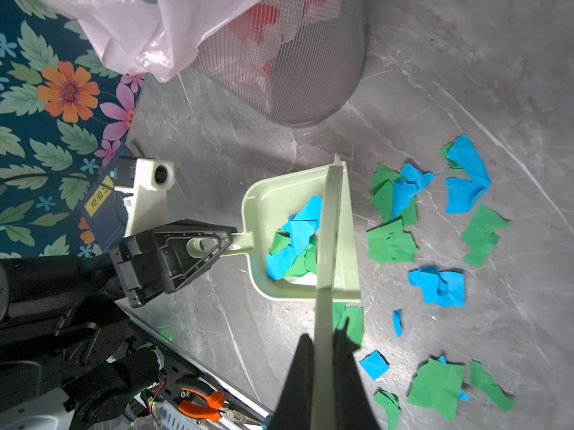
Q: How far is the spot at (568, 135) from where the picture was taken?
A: 10.0 inches
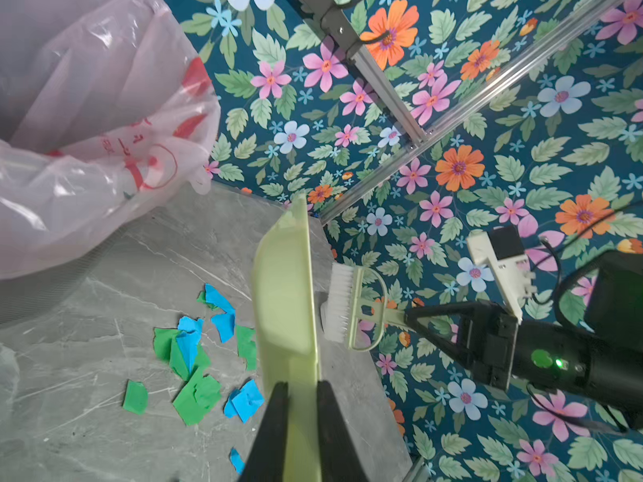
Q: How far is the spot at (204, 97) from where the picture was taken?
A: 9.7 inches
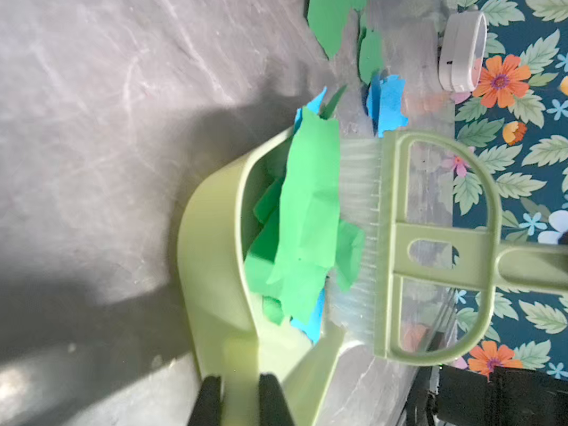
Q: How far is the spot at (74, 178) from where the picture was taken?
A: 3.3 inches
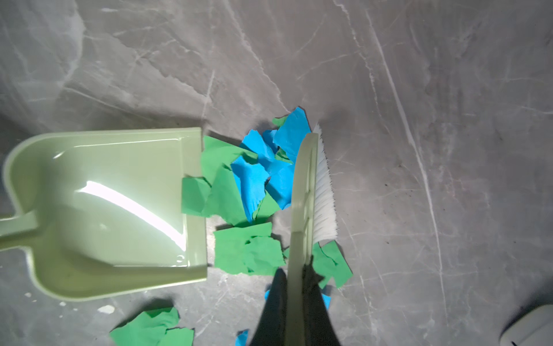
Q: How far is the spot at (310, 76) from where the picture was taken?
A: 6.7 inches
